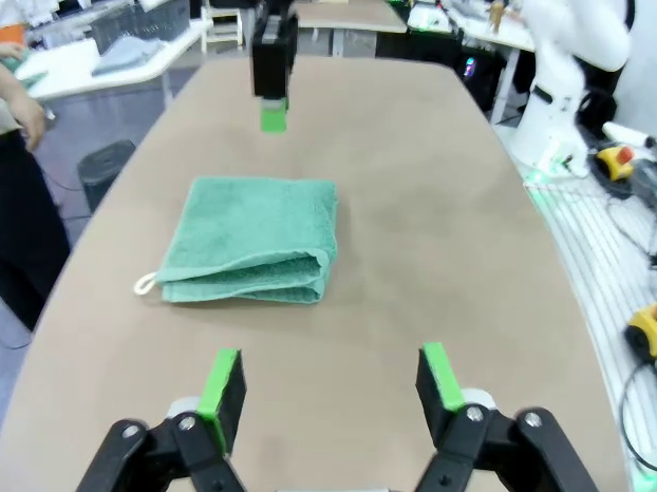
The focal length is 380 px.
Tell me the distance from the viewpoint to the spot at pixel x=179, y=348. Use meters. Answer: 0.324 meters
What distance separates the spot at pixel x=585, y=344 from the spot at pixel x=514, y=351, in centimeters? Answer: 9.1 centimeters
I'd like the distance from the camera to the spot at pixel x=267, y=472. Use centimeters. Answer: 25.4 centimeters
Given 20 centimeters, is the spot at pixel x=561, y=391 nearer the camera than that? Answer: No
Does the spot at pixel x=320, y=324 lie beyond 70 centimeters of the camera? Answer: No
